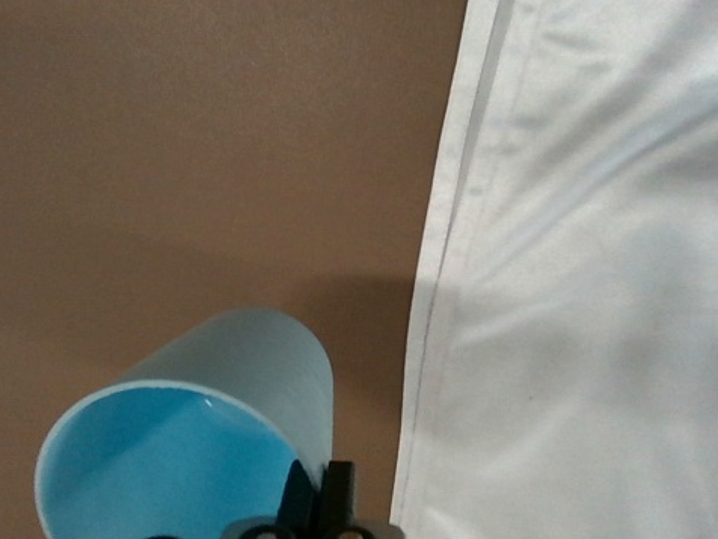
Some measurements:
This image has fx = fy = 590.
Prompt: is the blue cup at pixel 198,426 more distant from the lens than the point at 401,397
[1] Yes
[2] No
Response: [2]

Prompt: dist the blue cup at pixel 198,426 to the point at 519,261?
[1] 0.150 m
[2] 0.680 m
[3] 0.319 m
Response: [1]

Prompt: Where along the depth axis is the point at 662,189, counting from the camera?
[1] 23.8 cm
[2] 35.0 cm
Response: [1]

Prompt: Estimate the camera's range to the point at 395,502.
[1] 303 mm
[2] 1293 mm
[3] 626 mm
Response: [1]

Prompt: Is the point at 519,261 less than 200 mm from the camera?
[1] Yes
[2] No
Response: [2]

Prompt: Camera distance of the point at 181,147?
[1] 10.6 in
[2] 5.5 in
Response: [1]

